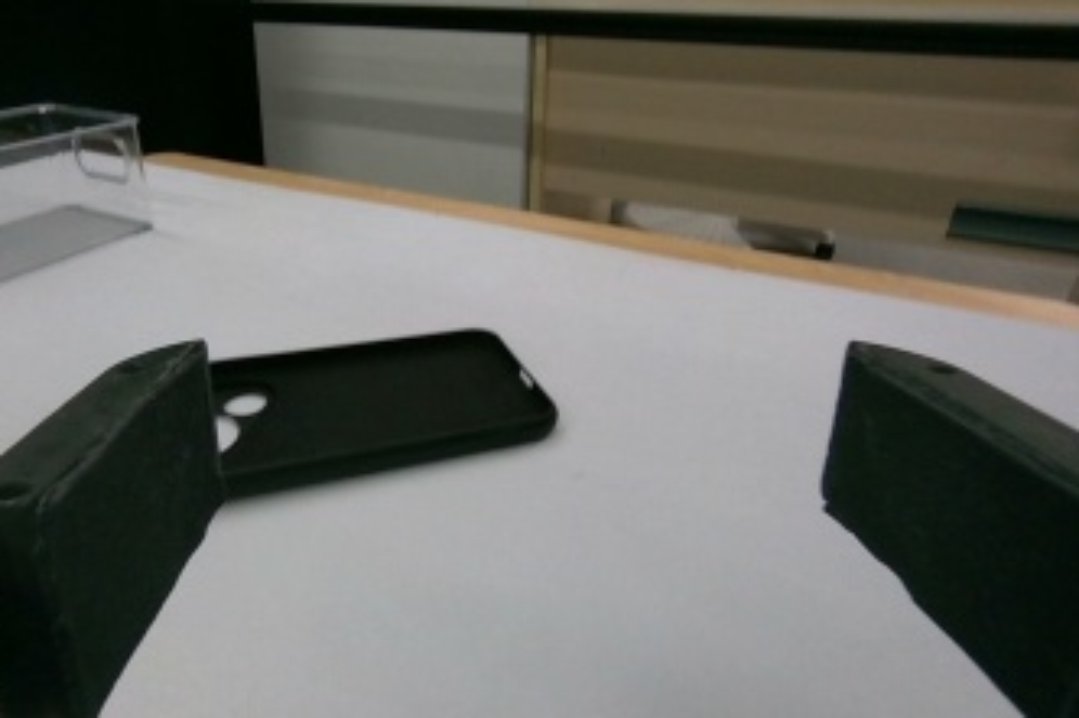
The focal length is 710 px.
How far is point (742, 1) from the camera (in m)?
1.22
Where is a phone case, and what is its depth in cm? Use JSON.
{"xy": [368, 410], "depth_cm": 28.2}
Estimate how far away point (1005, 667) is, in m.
0.07
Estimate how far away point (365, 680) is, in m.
0.18
